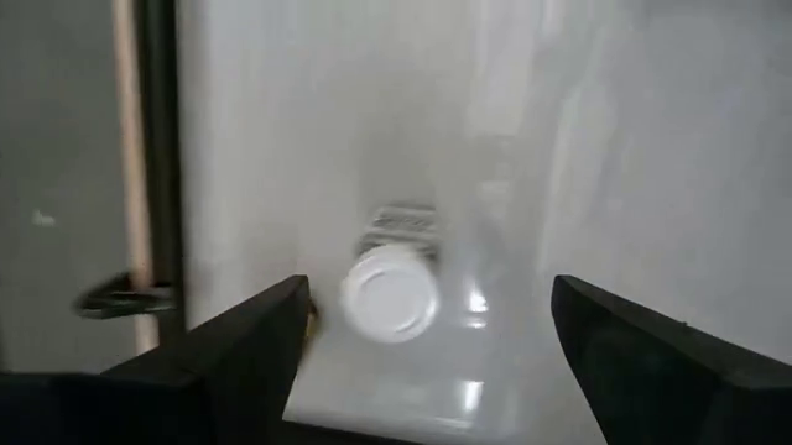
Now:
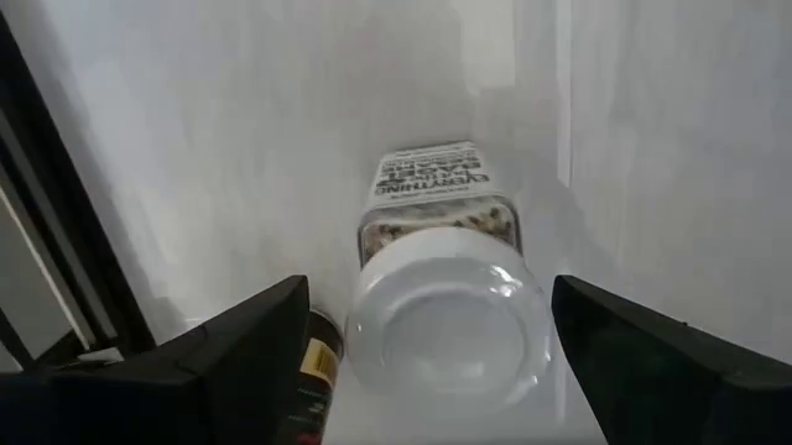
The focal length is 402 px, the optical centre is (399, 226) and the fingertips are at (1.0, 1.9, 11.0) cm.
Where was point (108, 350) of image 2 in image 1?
[162, 289]
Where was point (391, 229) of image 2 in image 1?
[375, 244]
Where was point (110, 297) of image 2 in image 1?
[177, 253]
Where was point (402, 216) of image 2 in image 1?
[383, 239]
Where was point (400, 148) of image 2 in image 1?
[391, 204]
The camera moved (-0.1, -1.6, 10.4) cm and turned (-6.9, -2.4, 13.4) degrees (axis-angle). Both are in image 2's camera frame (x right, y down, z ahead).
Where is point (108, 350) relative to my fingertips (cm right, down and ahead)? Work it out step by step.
Same point in image 1: (162, 289)
Lens distortion: small
Without the rotation = (162, 289) rotated by (6.9, 2.4, -13.4) degrees = (203, 289)
Shift in x = 203 - 108 = 95 px
Pixels from centre = 203 - 399 = -196 px
Depth = (focal length · move right - pixels from centre · move ahead) / shift = (402 · (-0.1) - (-196) · 10.4) / 95 = (-40.2 - (-2038.4)) / 95 = 1998.2 / 95 = 21.0 cm
Right of the camera ≈ -15.4 cm
Down from the camera ≈ 6.6 cm
From the fingertips = (right, down, depth) - fingertips = (-15.4, 6.6, 21.0) - (1.0, 1.9, 11.0) = (-16.4, 4.7, 10.0) cm
Would closing now pinch that exact spot? no
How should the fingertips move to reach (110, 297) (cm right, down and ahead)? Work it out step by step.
Same point in image 1: (177, 253)
Lens distortion: small
Without the rotation = (177, 253) rotated by (6.9, 2.4, -13.4) degrees = (206, 252)
Shift in x = 206 - 110 = 96 px
Pixels from centre = 206 - 399 = -193 px
Depth = (focal length · move right - pixels from centre · move ahead) / shift = (402 · (-0.1) - (-193) · 10.4) / 96 = (-40.2 - (-2007.2)) / 96 = 1967 / 96 = 20.5 cm
Right of the camera ≈ -14.9 cm
Down from the camera ≈ 3.7 cm
From the fingertips = (right, down, depth) - fingertips = (-14.9, 3.7, 20.5) - (1.0, 1.9, 11.0) = (-15.9, 1.8, 9.5) cm
Would closing now pinch that exact spot? no
